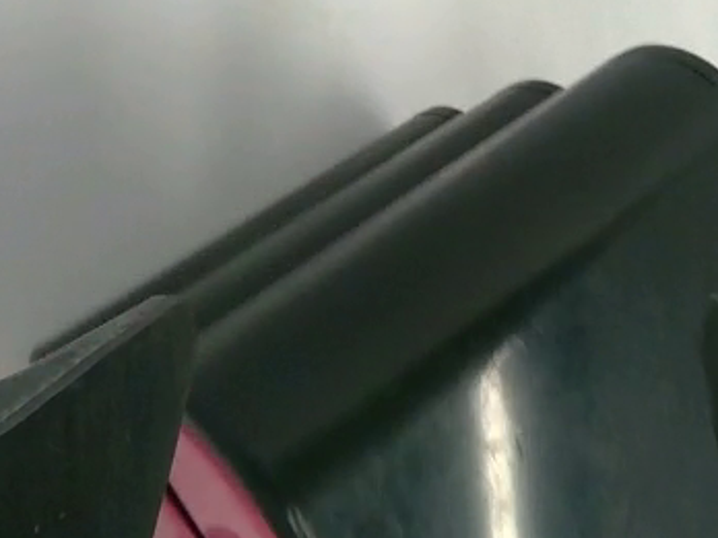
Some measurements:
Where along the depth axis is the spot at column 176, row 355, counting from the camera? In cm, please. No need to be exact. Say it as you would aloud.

fourteen centimetres

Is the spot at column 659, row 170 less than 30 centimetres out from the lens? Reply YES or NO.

YES

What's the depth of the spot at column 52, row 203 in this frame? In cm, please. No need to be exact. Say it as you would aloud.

thirty-four centimetres

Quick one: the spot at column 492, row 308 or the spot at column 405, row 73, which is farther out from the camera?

the spot at column 405, row 73

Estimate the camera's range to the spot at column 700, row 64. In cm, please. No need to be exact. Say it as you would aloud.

twenty-seven centimetres

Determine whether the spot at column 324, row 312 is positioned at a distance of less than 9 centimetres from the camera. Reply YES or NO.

NO

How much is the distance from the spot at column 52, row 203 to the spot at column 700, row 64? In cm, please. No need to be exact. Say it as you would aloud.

twenty-three centimetres

